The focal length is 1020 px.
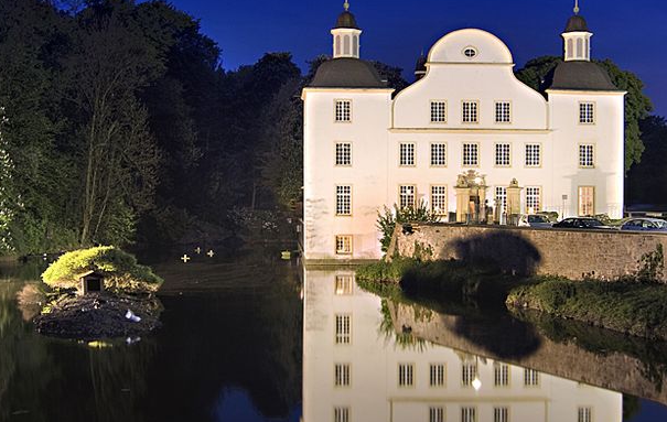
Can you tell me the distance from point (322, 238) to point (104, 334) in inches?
711

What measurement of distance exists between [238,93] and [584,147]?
1444 inches

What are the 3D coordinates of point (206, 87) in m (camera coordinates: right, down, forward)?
(-7.72, -7.52, 61.85)

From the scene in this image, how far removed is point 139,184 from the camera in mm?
48195

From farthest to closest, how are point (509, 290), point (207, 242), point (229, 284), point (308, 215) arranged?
point (207, 242), point (308, 215), point (229, 284), point (509, 290)

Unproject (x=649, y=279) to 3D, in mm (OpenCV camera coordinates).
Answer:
(6978, 1506, 22505)

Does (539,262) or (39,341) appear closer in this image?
(39,341)

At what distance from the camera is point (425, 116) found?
37.9 metres

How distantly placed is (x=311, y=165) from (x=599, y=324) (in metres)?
17.6

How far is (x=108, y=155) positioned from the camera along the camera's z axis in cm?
4249

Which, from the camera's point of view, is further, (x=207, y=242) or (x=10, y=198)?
(x=207, y=242)

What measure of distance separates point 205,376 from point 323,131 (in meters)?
21.7

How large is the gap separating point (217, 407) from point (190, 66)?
4416 cm

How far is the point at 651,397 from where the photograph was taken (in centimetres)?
1502

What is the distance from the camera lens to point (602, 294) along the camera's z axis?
74.1ft

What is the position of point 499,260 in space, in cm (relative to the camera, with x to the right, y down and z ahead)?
(472, 141, 2890)

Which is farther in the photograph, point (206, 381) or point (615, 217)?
point (615, 217)

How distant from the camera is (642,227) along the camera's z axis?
32274 mm

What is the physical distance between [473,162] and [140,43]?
15676 mm

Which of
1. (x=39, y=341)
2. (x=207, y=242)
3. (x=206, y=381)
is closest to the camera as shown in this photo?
(x=206, y=381)

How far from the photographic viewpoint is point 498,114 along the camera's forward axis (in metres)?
38.1

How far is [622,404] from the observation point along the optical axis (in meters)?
14.6

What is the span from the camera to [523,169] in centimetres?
3830
